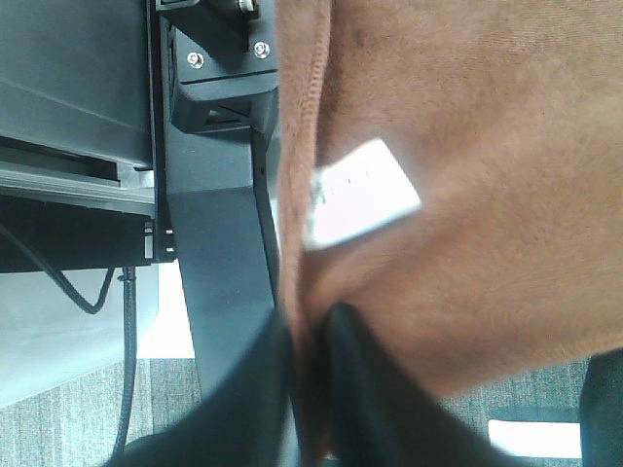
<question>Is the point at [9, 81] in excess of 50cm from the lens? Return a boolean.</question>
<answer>False</answer>
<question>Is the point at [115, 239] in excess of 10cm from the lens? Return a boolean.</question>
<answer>True</answer>
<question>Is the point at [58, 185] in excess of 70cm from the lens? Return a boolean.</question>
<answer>False</answer>
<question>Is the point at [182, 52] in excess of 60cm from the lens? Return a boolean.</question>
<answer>False</answer>
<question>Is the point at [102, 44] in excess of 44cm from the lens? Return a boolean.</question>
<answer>False</answer>
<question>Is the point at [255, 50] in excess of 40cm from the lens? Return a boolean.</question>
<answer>False</answer>
